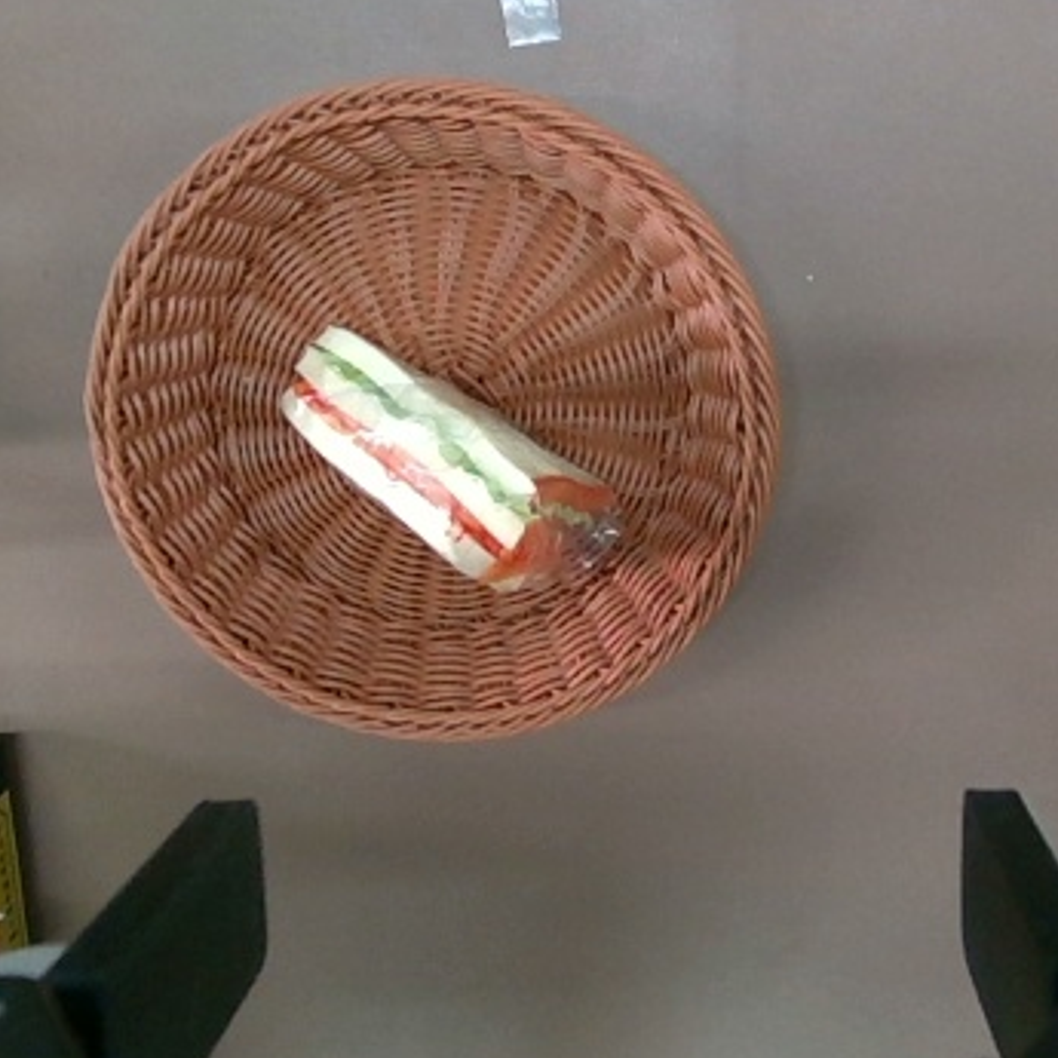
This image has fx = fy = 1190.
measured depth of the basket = 21.4 inches
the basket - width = 11.7 inches
